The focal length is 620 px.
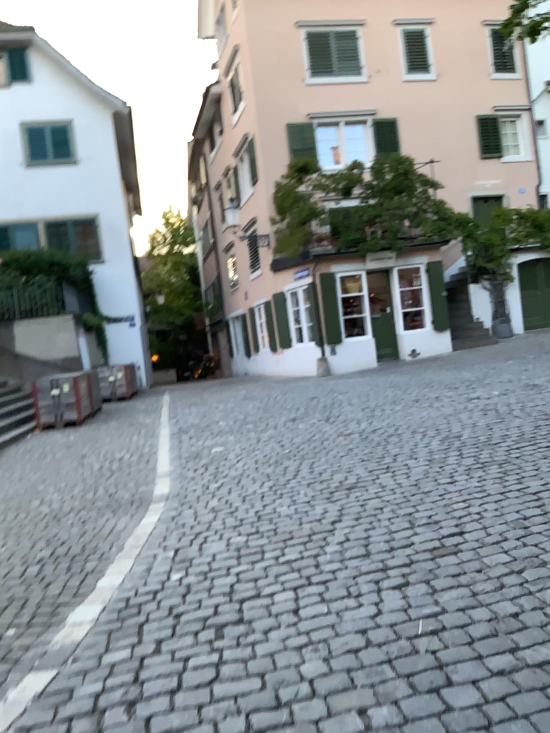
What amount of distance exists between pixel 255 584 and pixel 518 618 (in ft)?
4.40

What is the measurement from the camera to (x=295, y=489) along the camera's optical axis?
4953 mm

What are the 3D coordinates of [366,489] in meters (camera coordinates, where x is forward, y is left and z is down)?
(4.68, -0.71, 1.00)

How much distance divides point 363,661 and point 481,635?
1.66 feet

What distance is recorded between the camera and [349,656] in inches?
98.2

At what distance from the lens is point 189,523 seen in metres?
4.50

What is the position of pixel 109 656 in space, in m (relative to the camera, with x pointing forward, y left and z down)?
(2.77, 0.74, 1.34)

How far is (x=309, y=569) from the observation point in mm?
3406

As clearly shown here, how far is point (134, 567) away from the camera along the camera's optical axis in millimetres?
3838

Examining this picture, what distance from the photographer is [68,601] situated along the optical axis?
3.46m

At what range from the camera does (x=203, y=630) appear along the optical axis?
2895mm

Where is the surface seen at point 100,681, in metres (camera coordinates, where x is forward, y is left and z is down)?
(2.55, 0.72, 1.34)

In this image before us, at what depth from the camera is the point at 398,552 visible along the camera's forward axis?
3473 mm

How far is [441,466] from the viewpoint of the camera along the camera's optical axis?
4945 mm
